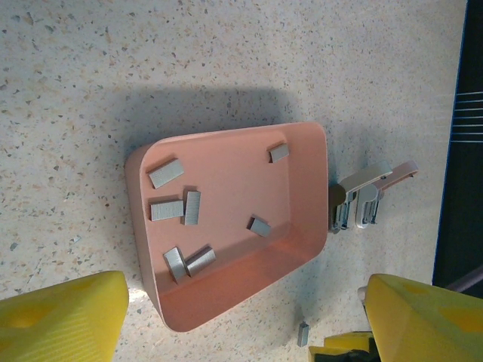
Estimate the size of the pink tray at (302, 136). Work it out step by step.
Actual size ≈ 13.6 cm
Edge pixels: (222, 131), (245, 298)
Size in pixels = √((245 - 222)² + (298 - 131)²) = 169 px
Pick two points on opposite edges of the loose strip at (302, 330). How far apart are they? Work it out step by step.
Actual size ≈ 2.9 cm
Edge pixels: (301, 346), (304, 322)
Size in pixels = √((304 - 301)² + (346 - 322)²) = 24 px
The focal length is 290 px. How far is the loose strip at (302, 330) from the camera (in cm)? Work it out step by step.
Distance from the camera = focal length × actual size / size in pixels = 290 × 2.9 / 24 = 35.0 cm
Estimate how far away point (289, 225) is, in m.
0.320
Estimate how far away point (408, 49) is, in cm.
47.2
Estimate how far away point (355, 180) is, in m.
0.336
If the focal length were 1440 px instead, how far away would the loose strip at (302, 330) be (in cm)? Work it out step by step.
Distance from the camera = focal length × actual size / size in pixels = 1440 × 2.9 / 24 = 174.0 cm
